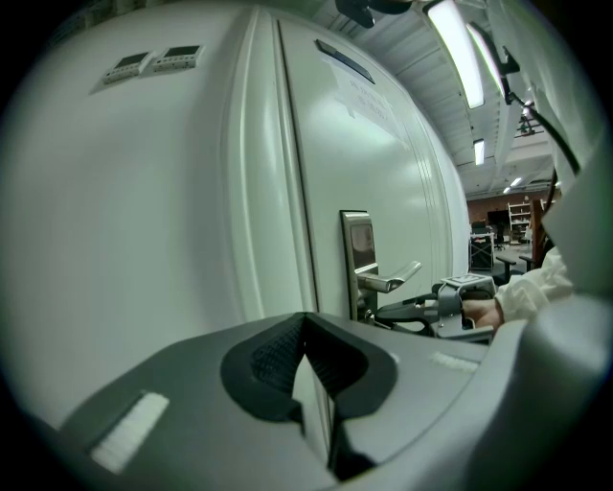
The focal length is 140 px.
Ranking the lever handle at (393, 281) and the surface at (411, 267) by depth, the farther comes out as the surface at (411, 267).
